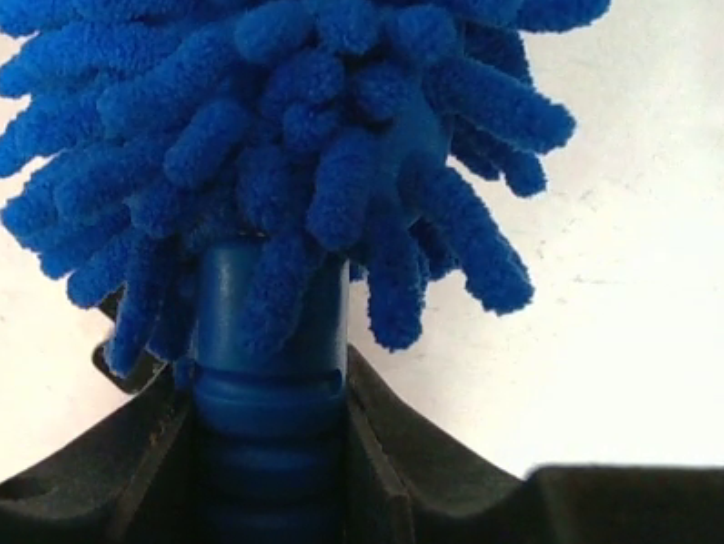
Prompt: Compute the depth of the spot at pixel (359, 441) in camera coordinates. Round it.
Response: Approx. 10 cm.

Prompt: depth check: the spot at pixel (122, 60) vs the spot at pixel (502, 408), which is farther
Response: The spot at pixel (502, 408).

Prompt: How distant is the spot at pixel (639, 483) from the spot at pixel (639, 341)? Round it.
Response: Approx. 27 cm.

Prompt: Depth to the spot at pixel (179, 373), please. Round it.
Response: Approx. 12 cm.

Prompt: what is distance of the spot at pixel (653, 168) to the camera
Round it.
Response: Approx. 29 cm.

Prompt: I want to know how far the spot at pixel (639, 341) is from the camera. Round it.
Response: Approx. 29 cm.

